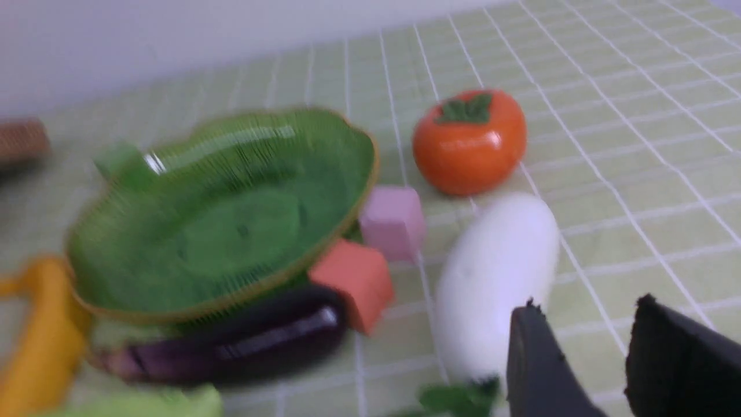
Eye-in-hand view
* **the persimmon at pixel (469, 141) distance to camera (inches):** 14.4
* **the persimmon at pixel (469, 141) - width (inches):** 3.3
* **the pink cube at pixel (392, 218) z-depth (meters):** 0.346
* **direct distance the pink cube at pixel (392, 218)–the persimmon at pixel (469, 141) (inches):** 3.1
